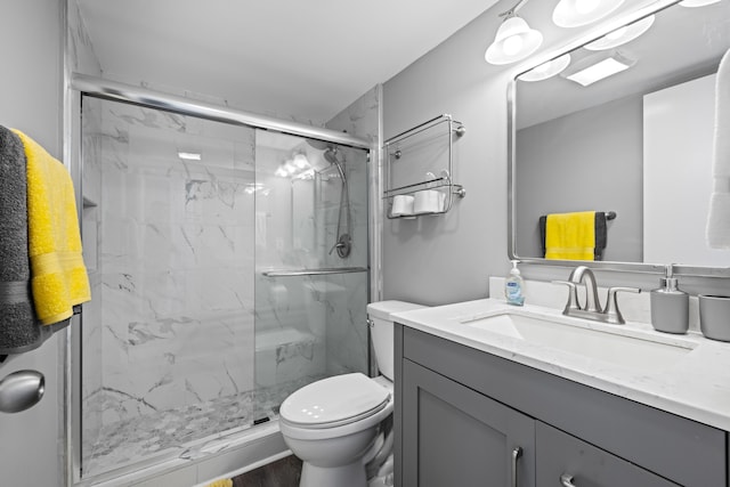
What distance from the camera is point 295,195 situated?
82.2 inches

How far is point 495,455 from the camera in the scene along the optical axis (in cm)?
72

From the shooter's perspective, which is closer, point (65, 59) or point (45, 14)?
point (45, 14)

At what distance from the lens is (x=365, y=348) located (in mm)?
2129

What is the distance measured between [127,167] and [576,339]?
2.51 metres

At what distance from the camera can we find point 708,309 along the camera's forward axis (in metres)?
0.76

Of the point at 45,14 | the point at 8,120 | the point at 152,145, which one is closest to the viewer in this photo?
the point at 8,120

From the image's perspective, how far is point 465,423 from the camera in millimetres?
795

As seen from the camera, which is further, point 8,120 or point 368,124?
point 368,124

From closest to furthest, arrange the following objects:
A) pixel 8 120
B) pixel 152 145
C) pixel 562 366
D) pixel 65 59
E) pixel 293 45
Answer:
pixel 562 366
pixel 8 120
pixel 65 59
pixel 293 45
pixel 152 145

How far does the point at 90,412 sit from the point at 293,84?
2.23 m

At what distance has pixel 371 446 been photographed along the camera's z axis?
1.39 metres

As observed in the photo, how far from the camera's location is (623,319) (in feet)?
3.06

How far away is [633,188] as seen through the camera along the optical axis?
0.96 meters

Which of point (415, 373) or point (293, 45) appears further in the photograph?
point (293, 45)

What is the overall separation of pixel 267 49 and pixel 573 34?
143 cm

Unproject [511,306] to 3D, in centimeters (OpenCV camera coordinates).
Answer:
(55, 23, 118)

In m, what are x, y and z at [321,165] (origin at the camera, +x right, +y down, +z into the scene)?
(-0.29, -0.51, 2.08)

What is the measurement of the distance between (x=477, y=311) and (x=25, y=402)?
3.58 ft

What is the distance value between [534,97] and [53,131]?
1753 mm

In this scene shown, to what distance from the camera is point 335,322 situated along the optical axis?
2.18 meters

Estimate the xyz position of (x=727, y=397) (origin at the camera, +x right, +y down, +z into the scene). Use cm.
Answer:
(54, 23, 47)

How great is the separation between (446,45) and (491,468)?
1.75 m
